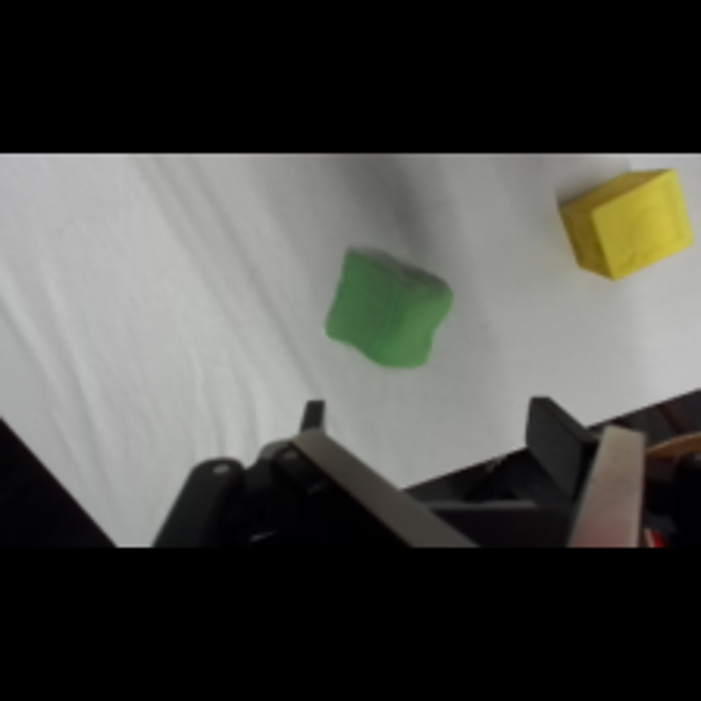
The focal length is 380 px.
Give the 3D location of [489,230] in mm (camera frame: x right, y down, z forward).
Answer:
(115, -105, 316)

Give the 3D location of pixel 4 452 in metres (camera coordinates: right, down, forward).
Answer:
(-0.401, 0.112, 0.436)

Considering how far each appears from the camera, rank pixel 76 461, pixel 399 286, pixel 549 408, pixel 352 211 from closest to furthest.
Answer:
pixel 549 408 < pixel 399 286 < pixel 352 211 < pixel 76 461

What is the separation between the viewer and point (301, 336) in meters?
0.360

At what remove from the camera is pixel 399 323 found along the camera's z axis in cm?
29.7

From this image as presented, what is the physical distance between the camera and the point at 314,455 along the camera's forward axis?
3.99 inches

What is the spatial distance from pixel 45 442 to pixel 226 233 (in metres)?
0.324

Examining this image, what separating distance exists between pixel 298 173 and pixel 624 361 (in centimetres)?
33.8

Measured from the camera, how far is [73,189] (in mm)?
320

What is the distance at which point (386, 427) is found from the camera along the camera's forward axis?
1.288 ft

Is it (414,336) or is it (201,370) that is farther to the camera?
(201,370)

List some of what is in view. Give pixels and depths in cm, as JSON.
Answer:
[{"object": "green triangle", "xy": [386, 308], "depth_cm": 29.8}, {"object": "yellow cube", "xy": [630, 223], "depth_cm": 26.3}]

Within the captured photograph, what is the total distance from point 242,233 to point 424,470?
301mm

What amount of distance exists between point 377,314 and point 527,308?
0.466 ft

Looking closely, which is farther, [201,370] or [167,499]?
[167,499]

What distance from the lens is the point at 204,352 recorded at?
0.371m

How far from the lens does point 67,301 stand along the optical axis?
35.9 cm

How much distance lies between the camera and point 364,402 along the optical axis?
0.383 metres
